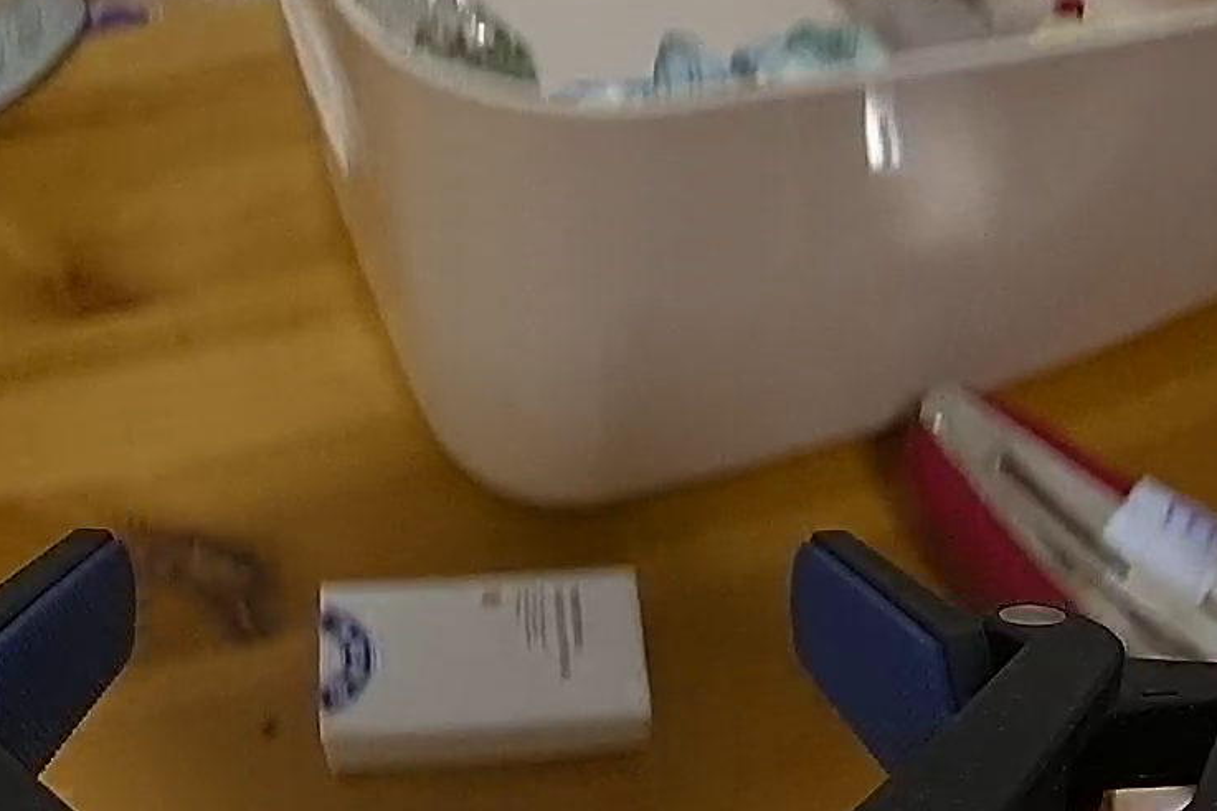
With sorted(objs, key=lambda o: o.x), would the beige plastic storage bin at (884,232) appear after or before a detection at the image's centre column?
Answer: After
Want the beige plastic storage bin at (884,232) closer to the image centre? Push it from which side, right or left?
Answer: Right
